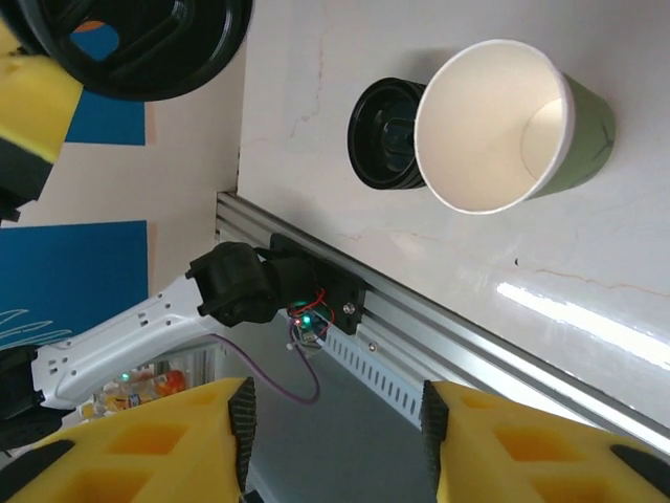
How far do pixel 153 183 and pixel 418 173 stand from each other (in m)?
0.511

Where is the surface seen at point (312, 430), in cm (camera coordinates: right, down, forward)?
(-2.9, 25.4, 58.5)

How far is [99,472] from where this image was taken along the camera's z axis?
0.059 m

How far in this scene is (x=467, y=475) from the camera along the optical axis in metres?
0.069

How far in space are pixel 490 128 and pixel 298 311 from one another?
329mm

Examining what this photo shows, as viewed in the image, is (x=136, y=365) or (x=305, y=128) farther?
(x=305, y=128)

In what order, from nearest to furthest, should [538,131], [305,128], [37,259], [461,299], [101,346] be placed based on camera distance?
[538,131] → [461,299] → [101,346] → [305,128] → [37,259]

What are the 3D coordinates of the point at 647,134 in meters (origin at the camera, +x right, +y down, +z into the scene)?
(0.190, -0.071, 0.246)

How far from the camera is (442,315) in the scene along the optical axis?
15.16 inches

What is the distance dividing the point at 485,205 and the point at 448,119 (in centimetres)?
6.3

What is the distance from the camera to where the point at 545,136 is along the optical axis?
0.288 meters

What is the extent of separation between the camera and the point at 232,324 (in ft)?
1.467

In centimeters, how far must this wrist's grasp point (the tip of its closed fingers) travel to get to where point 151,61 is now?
14.2

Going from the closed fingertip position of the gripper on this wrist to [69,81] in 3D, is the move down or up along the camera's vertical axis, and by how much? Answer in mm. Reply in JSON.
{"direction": "up", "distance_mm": 99}

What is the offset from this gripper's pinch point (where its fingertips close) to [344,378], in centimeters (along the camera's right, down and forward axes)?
(1.4, 12.5, 41.9)

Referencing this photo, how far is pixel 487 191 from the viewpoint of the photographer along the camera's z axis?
0.842 feet

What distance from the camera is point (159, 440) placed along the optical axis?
0.237ft

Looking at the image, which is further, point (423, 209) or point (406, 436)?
point (406, 436)

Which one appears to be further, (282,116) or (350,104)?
(282,116)

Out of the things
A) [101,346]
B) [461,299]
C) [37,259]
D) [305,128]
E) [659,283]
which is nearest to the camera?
[659,283]

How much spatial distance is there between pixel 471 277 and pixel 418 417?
0.166 m

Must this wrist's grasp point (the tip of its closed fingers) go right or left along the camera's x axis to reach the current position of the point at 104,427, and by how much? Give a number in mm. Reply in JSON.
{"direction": "left", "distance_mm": 40}

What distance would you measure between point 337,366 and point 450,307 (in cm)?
20.4

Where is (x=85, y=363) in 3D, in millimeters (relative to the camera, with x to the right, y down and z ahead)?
(-256, 115, 421)

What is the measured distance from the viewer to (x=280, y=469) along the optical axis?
678mm

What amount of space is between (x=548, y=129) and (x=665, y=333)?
150 mm

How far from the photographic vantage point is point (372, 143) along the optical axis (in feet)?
1.214
